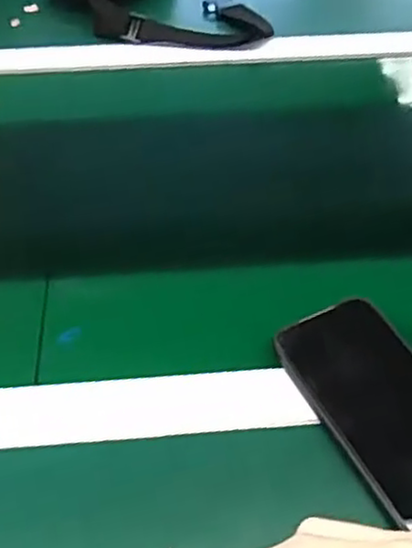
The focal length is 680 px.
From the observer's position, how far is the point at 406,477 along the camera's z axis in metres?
0.384

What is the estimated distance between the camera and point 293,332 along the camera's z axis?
44.7cm

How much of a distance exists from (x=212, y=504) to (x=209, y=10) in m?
0.564

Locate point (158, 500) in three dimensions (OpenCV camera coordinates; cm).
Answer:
(-4.2, 19.9, 61.4)

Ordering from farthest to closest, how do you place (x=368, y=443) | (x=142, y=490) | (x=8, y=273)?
(x=8, y=273) > (x=142, y=490) > (x=368, y=443)

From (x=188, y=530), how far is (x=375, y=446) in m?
0.277

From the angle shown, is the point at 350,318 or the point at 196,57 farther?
the point at 196,57

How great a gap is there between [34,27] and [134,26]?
123 millimetres

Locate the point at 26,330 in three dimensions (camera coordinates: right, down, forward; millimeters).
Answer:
(-129, 40, 498)

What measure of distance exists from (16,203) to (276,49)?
0.439 m

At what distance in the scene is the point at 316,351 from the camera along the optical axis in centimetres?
43.8

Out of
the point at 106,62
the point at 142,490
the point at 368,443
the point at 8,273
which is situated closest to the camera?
the point at 368,443

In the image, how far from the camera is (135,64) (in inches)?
30.08

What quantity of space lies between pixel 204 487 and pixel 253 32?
478mm

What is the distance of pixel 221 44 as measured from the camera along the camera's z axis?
2.484 feet

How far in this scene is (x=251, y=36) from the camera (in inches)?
29.27

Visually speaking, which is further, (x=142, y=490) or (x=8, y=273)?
(x=8, y=273)

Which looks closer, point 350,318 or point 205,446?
point 350,318

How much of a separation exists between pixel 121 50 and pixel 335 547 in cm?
61.0

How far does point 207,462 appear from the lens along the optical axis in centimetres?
63.0

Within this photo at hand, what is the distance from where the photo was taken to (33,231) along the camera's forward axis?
3.256ft

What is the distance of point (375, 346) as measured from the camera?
44.2 cm

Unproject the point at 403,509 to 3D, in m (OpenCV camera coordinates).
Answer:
(0.107, 0.127, 0.374)
